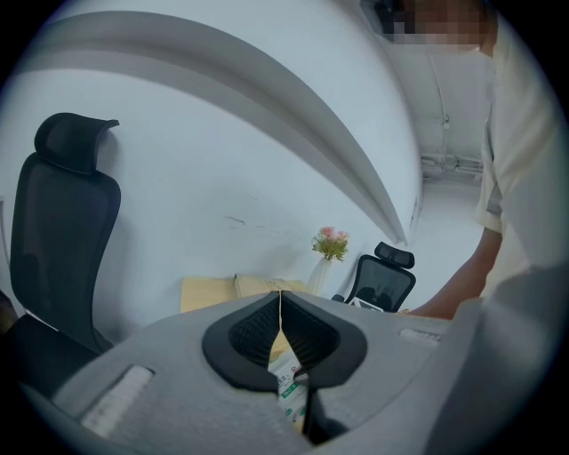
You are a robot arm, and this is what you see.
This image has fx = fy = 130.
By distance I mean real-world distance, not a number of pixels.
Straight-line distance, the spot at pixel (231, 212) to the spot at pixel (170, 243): 24.3 cm.
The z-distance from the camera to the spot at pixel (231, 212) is 47.1 cm.
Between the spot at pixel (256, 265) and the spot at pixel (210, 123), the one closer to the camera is the spot at pixel (210, 123).
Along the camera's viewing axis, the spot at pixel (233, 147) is 41.4 cm out.
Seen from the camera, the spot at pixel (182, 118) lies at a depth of 30.0 cm.
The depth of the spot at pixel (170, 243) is 37.7 cm.
